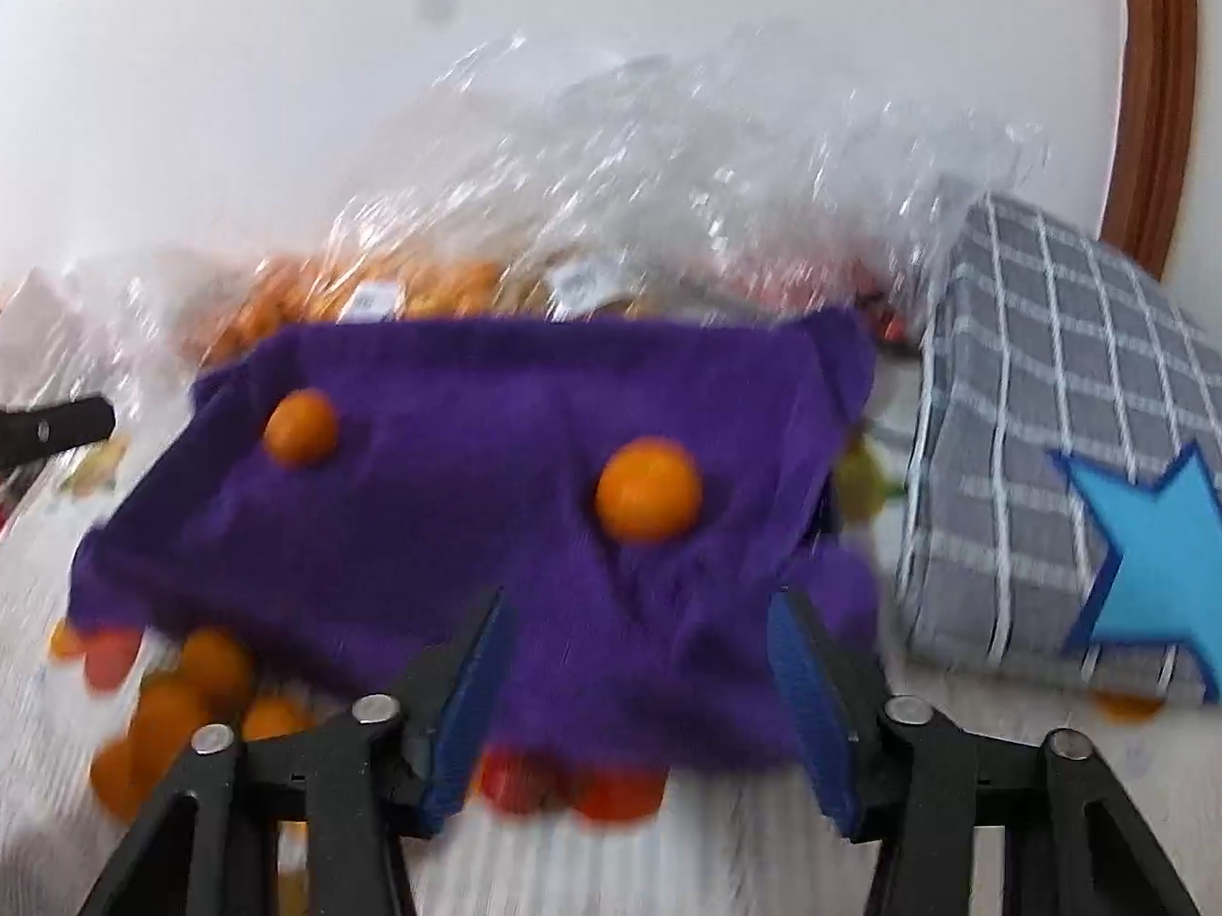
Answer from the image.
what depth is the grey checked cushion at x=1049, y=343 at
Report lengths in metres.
Estimated at 0.253 m.
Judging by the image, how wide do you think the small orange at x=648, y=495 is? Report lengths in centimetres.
About 4.0 cm, judging by the image.
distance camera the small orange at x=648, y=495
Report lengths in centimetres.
That's 21.1 cm.
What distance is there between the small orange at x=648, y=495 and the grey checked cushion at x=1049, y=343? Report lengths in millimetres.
About 235 mm.
